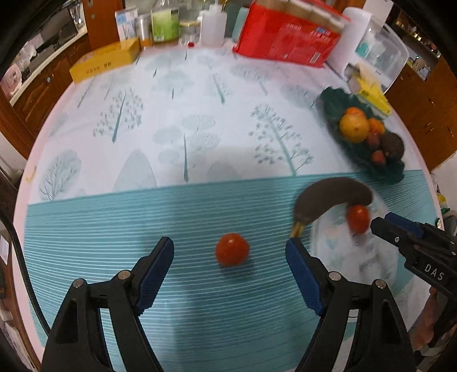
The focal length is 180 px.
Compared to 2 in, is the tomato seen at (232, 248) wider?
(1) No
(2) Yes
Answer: (1)
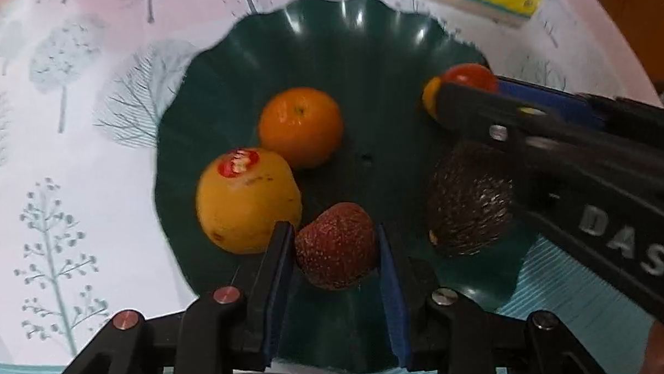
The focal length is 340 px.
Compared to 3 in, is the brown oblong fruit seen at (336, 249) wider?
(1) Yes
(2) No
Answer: (2)
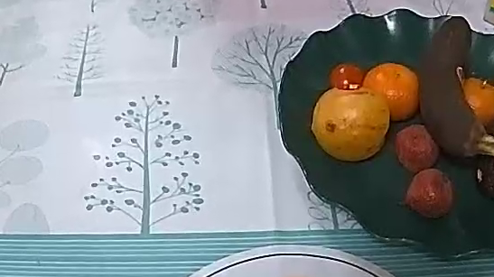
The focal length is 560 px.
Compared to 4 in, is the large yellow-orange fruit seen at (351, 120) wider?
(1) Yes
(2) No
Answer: (2)
